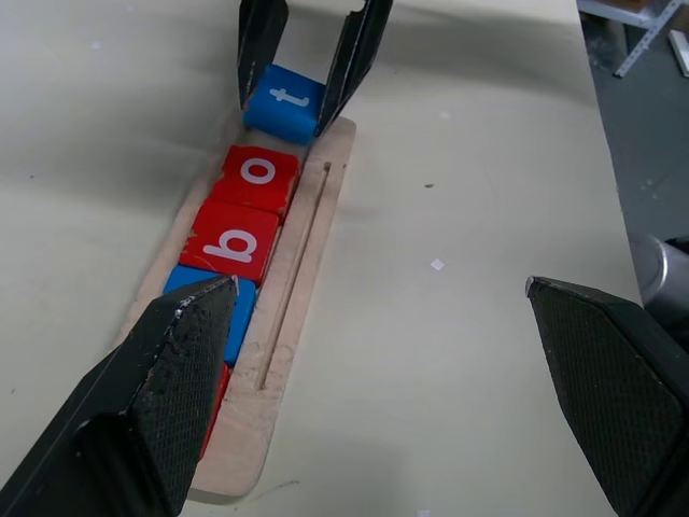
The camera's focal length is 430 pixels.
Less than 8 centimeters from the camera: is that where the spot at (111, 317) is?
Answer:
No
Check which of the spot at (382, 444) and the spot at (476, 112) is farther from the camera. Reply in plain English.
Answer:
The spot at (476, 112) is farther.
Can you estimate how far the spot at (476, 112) is from the spot at (114, 170) (cm)? Reply in plain English.
Answer:
Around 18.4 centimeters.
between the spot at (605, 298) and the spot at (367, 69) which is further from camera
Reply in plain English.
Answer:
That's the spot at (367, 69).
Say the depth of the spot at (271, 490). Report lengths in cm. Reply in plain English.
Answer:
Around 12.9 centimeters.
How far is the spot at (605, 298) to the spot at (367, 69) (cm)? Reply in plain English.
Answer:
I'd say 14.0 centimeters.
